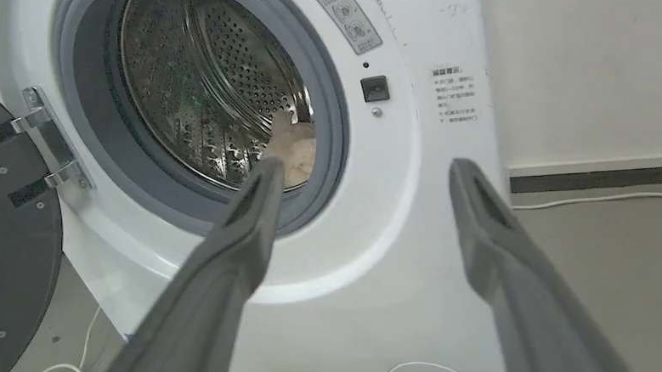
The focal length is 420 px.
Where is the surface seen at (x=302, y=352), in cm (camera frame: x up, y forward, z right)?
(-21.9, 57.2, -3.8)

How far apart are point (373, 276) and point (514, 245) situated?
1.229 ft

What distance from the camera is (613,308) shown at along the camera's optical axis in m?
0.64

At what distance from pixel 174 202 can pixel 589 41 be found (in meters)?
0.76

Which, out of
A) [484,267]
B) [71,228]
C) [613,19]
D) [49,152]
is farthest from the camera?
[613,19]

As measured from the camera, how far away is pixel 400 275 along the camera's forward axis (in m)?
0.43

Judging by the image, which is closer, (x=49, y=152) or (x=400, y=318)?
(x=400, y=318)

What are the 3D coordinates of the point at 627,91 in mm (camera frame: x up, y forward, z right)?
(179, 743, 566)

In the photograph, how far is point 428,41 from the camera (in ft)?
0.97

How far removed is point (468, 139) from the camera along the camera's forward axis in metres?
0.33

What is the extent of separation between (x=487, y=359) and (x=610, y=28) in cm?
62.6

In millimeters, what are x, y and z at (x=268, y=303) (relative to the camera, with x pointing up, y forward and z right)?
(-143, 532, -77)

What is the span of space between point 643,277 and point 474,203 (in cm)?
76.1

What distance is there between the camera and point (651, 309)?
0.62m

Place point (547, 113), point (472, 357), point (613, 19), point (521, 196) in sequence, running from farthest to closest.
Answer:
point (521, 196) > point (547, 113) > point (613, 19) > point (472, 357)

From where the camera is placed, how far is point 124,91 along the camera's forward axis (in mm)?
541

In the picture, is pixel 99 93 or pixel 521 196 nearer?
pixel 99 93

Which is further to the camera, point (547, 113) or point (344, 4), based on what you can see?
point (547, 113)

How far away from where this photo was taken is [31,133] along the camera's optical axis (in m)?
0.51

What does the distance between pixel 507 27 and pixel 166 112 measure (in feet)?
2.06

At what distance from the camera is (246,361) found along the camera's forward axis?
0.63 metres

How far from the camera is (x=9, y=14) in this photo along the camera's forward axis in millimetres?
437

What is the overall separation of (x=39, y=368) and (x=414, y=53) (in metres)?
1.02
